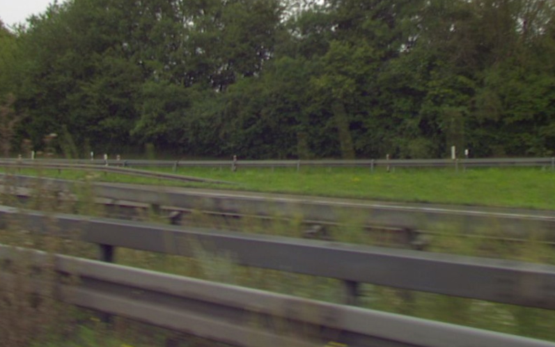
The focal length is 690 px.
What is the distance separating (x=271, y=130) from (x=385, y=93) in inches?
325

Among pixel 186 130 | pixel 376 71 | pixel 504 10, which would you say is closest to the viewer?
pixel 504 10

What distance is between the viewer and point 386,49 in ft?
150

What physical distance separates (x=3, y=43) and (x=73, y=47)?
21.4ft

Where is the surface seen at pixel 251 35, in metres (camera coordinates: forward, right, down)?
(55.63, -2.20, -10.84)

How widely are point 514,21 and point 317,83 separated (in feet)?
41.4

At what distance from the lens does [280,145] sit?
48.2 metres

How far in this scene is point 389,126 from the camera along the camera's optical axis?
44500 mm

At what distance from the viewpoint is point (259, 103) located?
48094mm

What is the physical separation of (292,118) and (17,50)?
108 feet

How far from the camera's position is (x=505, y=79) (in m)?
41.6

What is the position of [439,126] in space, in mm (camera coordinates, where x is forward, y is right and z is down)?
(43583, 9880, -2872)

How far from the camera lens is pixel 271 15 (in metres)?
56.4

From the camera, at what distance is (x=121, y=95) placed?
54.9 metres

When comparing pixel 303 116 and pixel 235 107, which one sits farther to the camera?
pixel 235 107

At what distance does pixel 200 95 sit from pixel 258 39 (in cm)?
634

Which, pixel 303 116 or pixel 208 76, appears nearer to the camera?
pixel 303 116

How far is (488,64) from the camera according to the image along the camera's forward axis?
4427 centimetres

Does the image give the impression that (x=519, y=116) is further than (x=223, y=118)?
No

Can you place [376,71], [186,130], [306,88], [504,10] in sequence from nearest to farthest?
[504,10]
[376,71]
[306,88]
[186,130]

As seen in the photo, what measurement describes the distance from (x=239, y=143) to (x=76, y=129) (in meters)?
17.9

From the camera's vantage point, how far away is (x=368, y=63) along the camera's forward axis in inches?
1801

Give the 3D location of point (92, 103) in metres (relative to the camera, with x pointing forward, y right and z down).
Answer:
(54.91, -15.01, -5.46)
